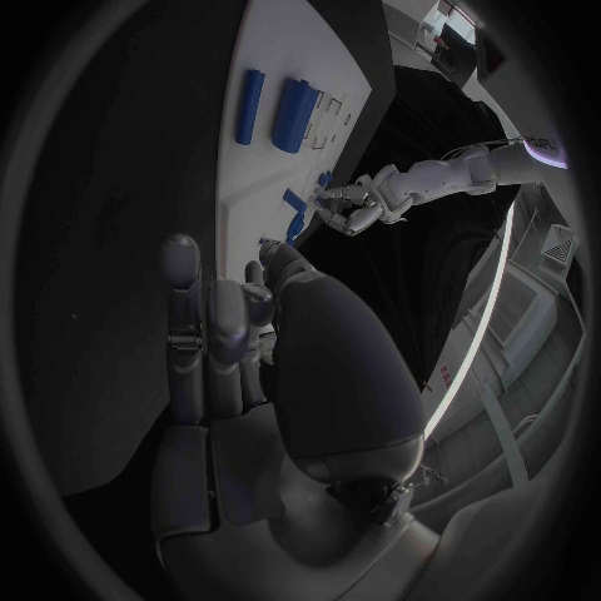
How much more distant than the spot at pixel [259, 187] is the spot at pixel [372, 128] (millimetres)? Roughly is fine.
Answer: By about 305 millimetres.
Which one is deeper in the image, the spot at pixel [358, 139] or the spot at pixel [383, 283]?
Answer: The spot at pixel [383, 283] sits farther back.
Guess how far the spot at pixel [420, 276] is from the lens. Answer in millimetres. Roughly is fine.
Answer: Somewhere near 830 millimetres.
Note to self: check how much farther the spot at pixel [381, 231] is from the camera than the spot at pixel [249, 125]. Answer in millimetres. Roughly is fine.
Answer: Depth difference is 703 millimetres.
